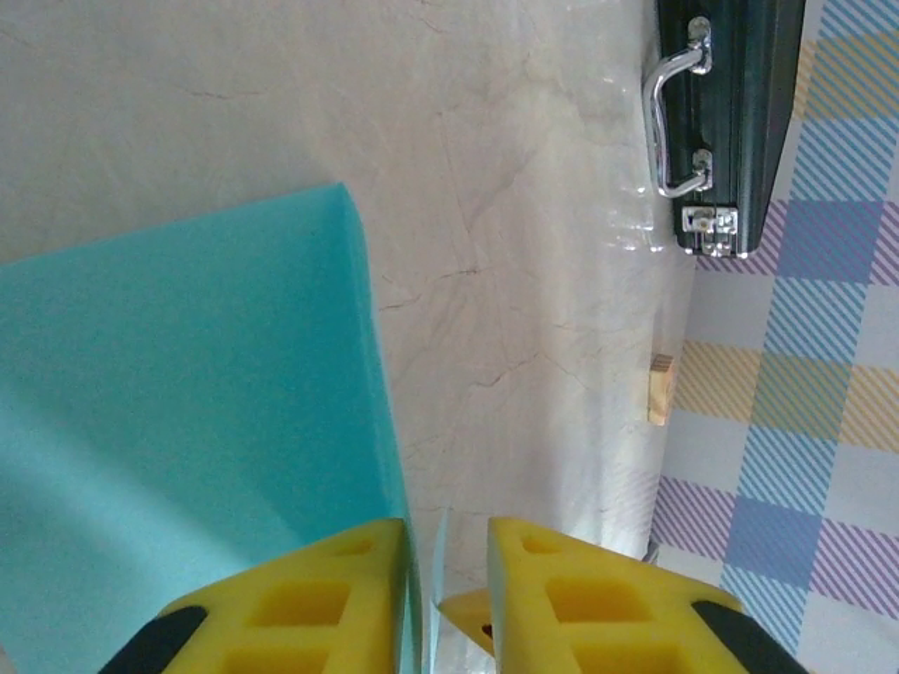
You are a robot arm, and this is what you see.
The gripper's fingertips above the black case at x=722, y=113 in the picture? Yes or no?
no
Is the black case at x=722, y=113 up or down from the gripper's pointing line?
up
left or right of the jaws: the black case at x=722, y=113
right
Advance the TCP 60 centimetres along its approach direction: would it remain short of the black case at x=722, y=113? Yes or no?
no
